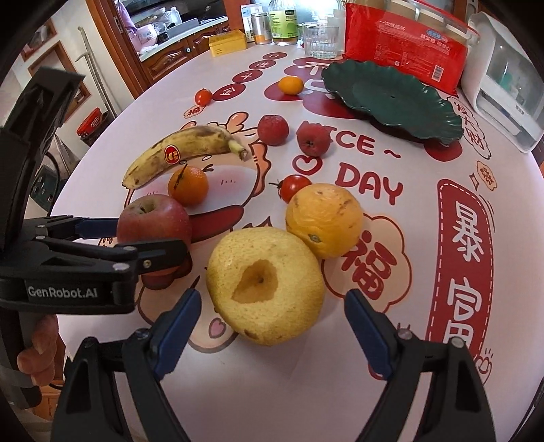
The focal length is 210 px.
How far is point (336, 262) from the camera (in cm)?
15.7
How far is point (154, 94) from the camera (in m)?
0.345
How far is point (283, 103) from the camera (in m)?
0.249
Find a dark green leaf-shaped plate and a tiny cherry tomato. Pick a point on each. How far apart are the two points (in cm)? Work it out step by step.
Dark green leaf-shaped plate: at (388, 94), depth ≈ 23.8 cm
Tiny cherry tomato: at (293, 183), depth ≈ 16.4 cm
Offset across the image ≈ 24.8 cm
Depth offset = 23.8 - 16.4 = 7.4 cm
Total distance = √(offset across the image² + depth offset²) = √(24.8² + 7.4²) = 25.9 cm
